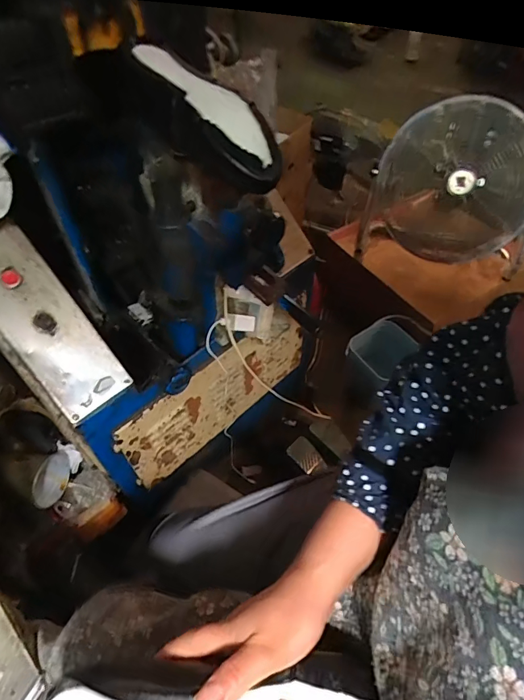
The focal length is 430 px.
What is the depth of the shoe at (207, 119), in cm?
52.5
